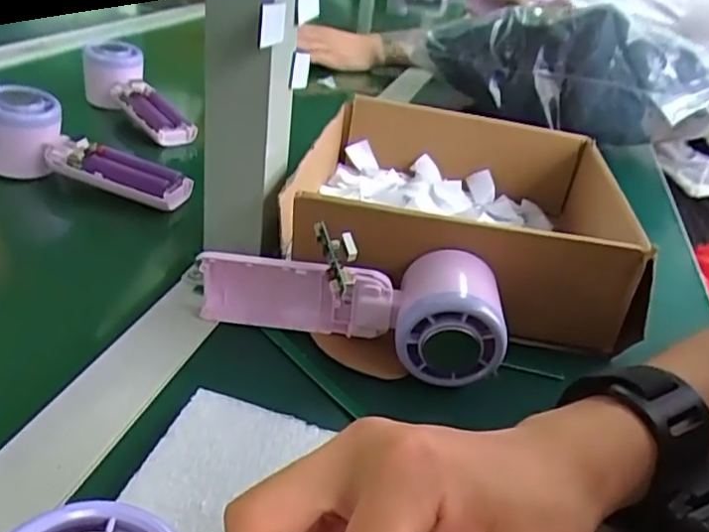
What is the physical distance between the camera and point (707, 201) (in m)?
1.229

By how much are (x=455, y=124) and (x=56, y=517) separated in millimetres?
431

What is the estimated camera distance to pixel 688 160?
3.881ft

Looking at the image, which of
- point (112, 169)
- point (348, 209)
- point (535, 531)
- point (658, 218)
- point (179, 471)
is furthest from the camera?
point (658, 218)

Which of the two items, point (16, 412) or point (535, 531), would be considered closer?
point (535, 531)

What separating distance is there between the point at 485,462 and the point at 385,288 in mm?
157

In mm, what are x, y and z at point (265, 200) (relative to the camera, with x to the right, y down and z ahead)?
(-54, -39, 389)

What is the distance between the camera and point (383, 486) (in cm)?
17.6

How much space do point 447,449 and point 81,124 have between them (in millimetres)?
611

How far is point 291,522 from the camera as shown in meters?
0.183

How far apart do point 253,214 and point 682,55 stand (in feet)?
1.680

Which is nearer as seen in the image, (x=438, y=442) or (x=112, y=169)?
(x=438, y=442)

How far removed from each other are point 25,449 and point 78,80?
1.606 feet

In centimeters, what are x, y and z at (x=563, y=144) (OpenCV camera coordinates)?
(17.2, -10.0, 52.9)

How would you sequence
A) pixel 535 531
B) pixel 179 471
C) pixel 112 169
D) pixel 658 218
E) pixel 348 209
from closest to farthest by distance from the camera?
pixel 535 531 < pixel 179 471 < pixel 348 209 < pixel 112 169 < pixel 658 218

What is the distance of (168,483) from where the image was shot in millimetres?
257

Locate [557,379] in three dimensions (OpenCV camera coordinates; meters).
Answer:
(0.114, 0.064, 0.360)

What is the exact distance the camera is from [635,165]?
2.309 ft

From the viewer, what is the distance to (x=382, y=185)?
480 millimetres

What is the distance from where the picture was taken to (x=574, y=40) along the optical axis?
0.679 m

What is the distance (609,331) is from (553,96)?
419 millimetres

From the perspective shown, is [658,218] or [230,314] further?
[658,218]

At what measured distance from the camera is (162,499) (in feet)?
0.822
